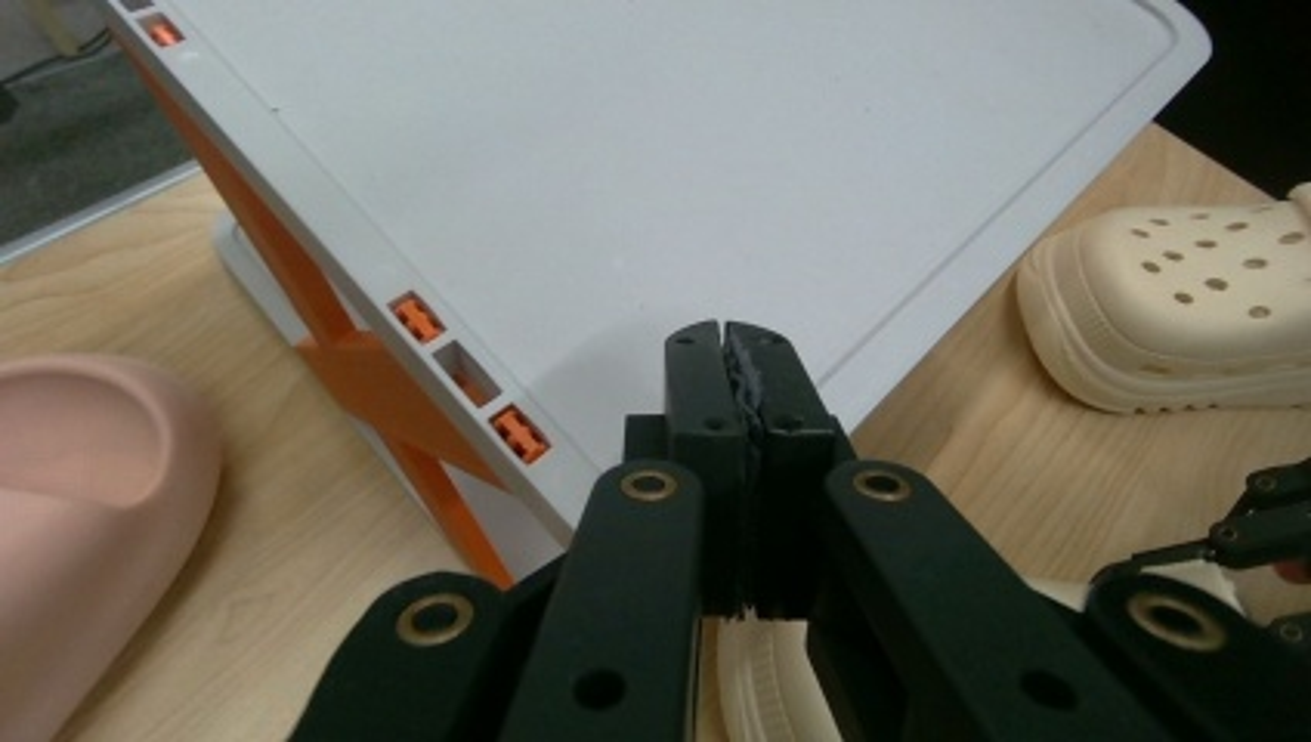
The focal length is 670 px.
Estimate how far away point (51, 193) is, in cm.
104.1
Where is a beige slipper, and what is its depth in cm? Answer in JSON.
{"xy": [1164, 289], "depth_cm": 30.0}
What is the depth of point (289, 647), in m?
0.232
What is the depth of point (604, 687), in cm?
5.0
